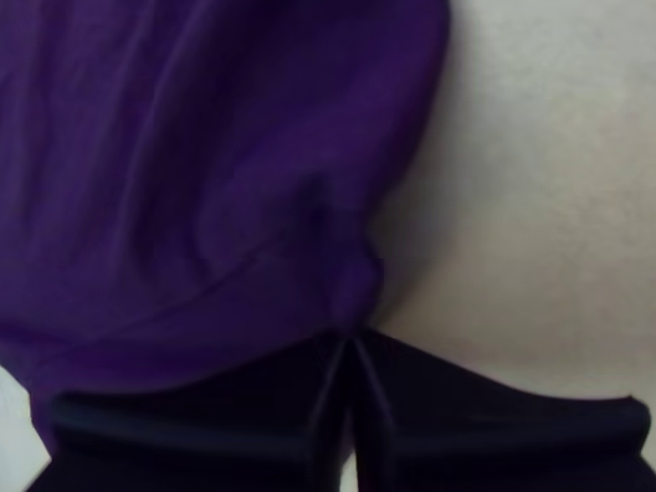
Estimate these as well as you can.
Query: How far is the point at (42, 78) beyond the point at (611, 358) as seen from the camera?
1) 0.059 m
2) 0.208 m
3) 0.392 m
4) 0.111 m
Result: 1
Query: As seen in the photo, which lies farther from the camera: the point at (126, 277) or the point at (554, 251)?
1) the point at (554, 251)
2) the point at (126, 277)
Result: 2
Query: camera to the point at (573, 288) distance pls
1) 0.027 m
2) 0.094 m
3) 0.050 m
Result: 2
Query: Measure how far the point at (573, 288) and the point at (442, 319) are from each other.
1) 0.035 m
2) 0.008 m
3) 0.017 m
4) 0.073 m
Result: 1
